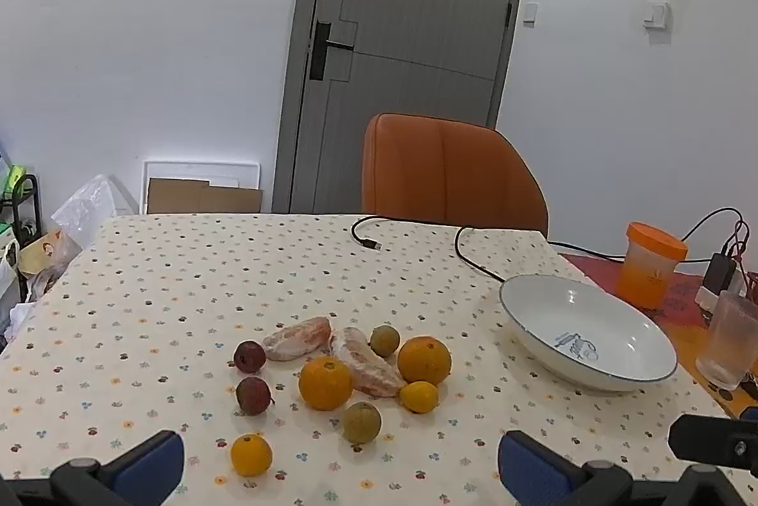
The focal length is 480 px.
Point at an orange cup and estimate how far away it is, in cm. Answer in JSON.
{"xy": [654, 252], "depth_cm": 57.0}
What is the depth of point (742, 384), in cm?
45.5
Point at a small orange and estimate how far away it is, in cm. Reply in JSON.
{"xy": [324, 380], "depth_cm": 32.8}
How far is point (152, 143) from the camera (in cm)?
165.4
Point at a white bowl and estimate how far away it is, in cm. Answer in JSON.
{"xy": [589, 337], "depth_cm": 48.6}
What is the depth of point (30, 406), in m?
0.287
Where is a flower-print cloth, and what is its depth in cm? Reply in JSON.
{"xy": [125, 354], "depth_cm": 35.9}
